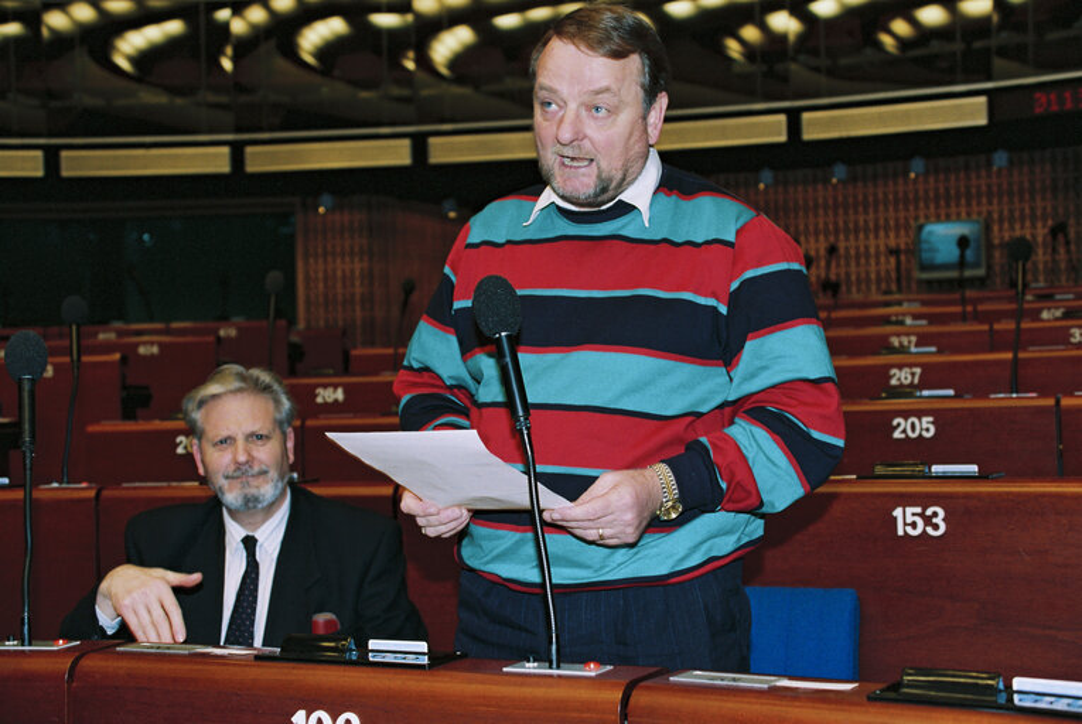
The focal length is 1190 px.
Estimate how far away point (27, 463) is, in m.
1.764
